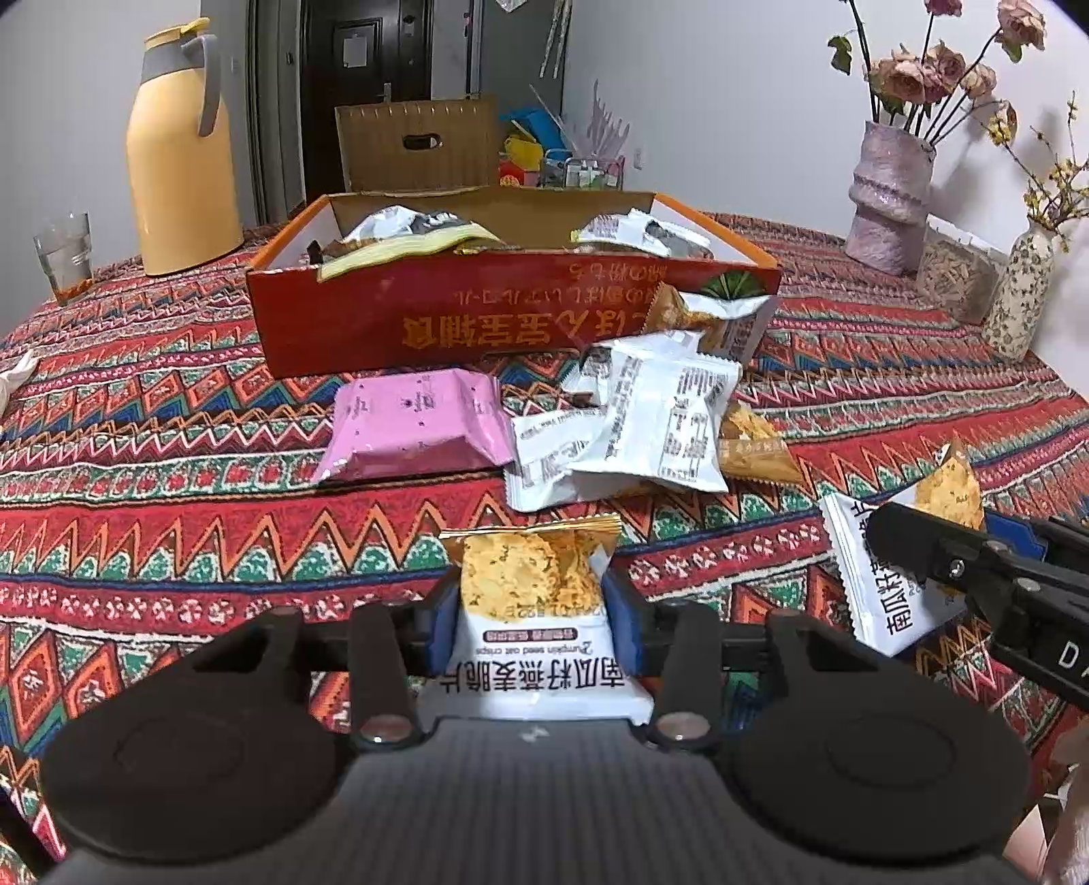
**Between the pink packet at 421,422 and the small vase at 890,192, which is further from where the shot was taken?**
small vase

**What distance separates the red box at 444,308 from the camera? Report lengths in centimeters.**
26.8

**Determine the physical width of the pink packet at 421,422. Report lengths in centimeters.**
8.0

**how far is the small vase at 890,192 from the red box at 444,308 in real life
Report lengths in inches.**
28.1

